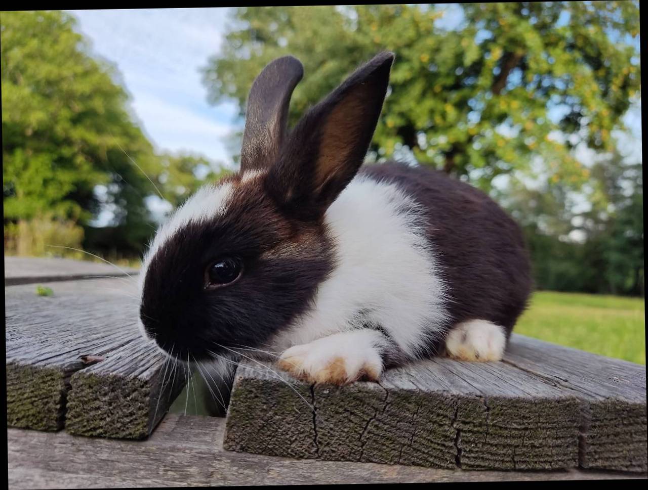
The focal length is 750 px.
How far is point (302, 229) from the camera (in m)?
0.39
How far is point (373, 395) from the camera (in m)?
0.32
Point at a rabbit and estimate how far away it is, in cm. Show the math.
Pixel: (333, 249)
Edge pixels: (155, 236), (528, 262)
Apparent size = √((528 - 155)² + (262 - 236)²) = 374 px
Physical size ≈ 19.0 cm
Depth = focal length · physical size / apparent size = 750 · 19.0 / 374 = 38.1 cm
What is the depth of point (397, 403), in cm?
31.8
